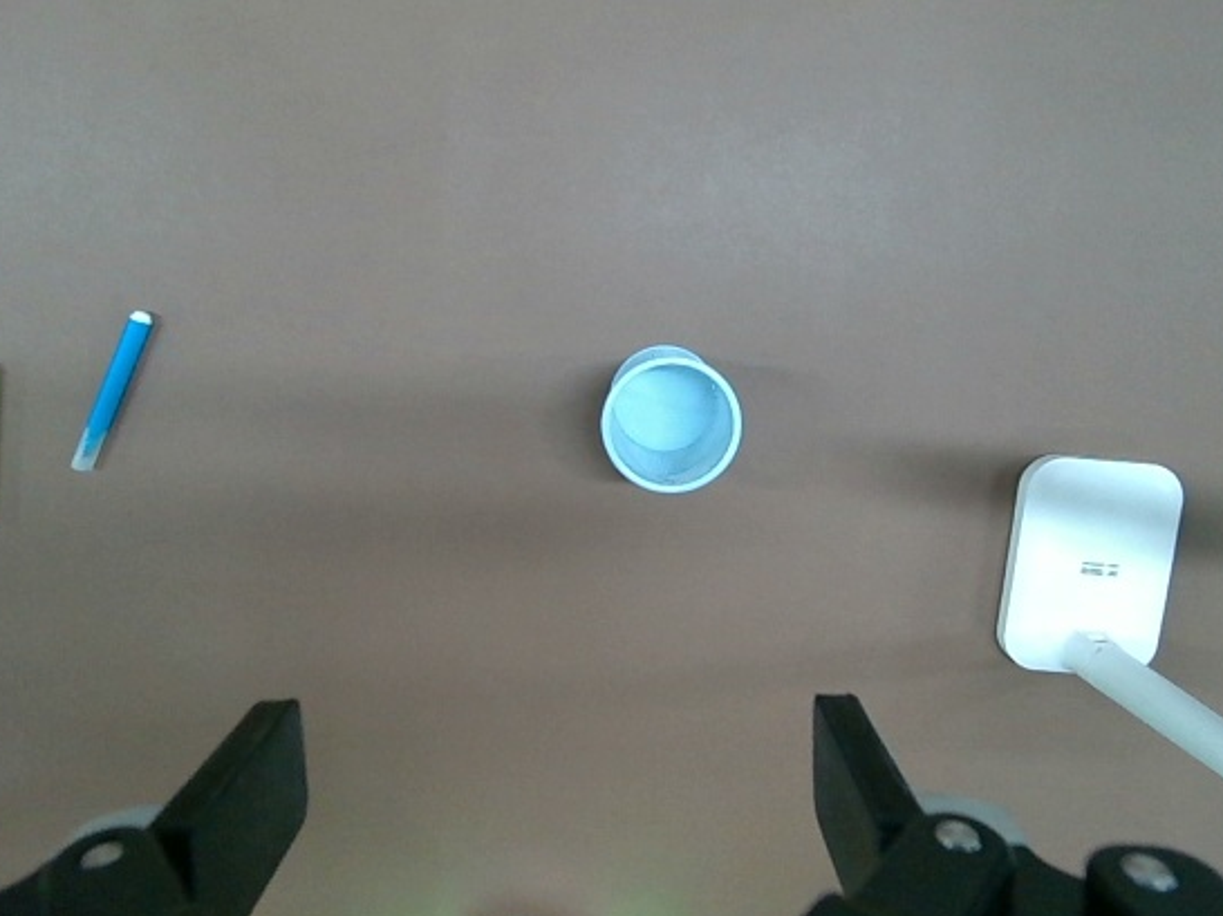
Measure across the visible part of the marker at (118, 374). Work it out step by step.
Real size ~ 13.5 cm
Edge pixels: (80, 469), (145, 311)
Size in pixels = sqrt((145 - 80)**2 + (469 - 311)**2) = 171 px
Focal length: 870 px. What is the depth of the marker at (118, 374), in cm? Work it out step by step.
Distance from the camera = focal length * real size / size in pixels = 870 * 13.5 / 171 = 68.7 cm
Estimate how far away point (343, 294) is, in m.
0.650
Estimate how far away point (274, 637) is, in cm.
68.7
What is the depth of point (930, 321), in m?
0.648
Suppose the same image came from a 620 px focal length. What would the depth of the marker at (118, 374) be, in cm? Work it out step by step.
Distance from the camera = focal length * real size / size in pixels = 620 * 13.5 / 171 = 48.9 cm
